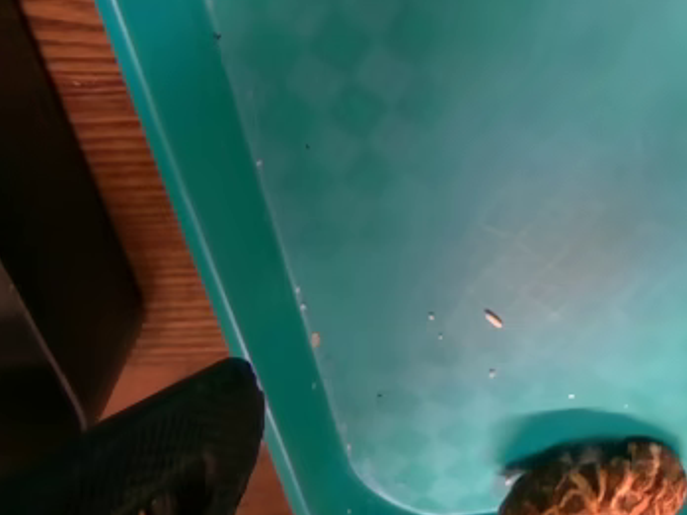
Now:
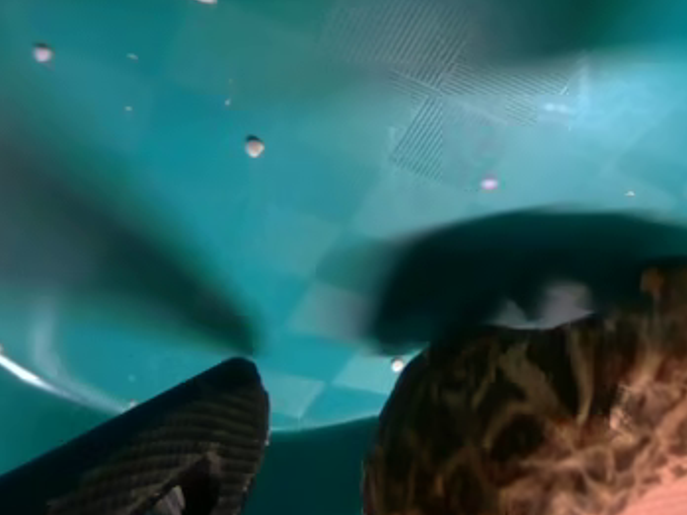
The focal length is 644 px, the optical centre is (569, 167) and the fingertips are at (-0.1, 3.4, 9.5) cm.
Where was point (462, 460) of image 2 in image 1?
[551, 512]
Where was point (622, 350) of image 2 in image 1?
[618, 474]
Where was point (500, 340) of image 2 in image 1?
[566, 466]
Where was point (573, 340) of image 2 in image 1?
[598, 467]
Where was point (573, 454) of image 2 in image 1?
[595, 514]
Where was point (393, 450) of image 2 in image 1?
[519, 509]
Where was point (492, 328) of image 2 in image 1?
[560, 462]
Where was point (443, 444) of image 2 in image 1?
[542, 506]
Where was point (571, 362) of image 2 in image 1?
[597, 476]
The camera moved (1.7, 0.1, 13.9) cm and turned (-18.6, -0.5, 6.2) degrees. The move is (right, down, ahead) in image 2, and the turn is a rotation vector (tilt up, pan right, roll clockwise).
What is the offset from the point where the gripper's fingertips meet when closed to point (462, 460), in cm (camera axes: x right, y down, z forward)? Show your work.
In image 1: (551, 512)
Lens distortion: small
Without the rotation = (551, 512) rotated by (18.6, 0.5, -6.2) degrees = (581, 276)
Parallax in y = 276 - 460 = -184 px
Pixels from centre = 276 - 167 = 109 px
Depth = (focal length * move down - pixels from centre * move ahead) / parallax = (644 * 0.1 - 109 * 13.9) / (-184) = (64.4 - 1515.1) / (-184) = -1450.7 / (-184) = 7.9 cm
Right of the camera = (x - centre x) * depth / focal length = (462 - 569) * 7.9 / 644 = -1.3 cm
Down from the camera = (y - centre y) * depth / focal length = (460 - 167) * 7.9 / 644 = 3.6 cm
Offset = (right, down, depth) - fingertips = (-1.3, 3.6, 7.9) - (-0.1, 3.4, 9.5) = (-1.2, 0.2, -1.6) cm
Between the fingers? yes
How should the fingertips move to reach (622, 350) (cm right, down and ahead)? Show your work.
In image 1: (618, 474)
Lens distortion: small
Without the rotation = (618, 474) rotated by (18.6, 0.5, -6.2) degrees = (638, 239)
Parallax in y = 239 - 350 = -111 px
Pixels from centre = 239 - 167 = 72 px
Depth = (focal length * move down - pixels from centre * move ahead) / parallax = (644 * 0.1 - 72 * 13.9) / (-111) = (64.4 - 1000.8) / (-111) = -936.4 / (-111) = 8.4 cm
Right of the camera = (x - centre x) * depth / focal length = (622 - 569) * 8.4 / 644 = 0.7 cm
Down from the camera = (y - centre y) * depth / focal length = (350 - 167) * 8.4 / 644 = 2.4 cm
Offset = (right, down, depth) - fingertips = (0.7, 2.4, 8.4) - (-0.1, 3.4, 9.5) = (0.8, -1.0, -1.1) cm
Between the fingers? maybe
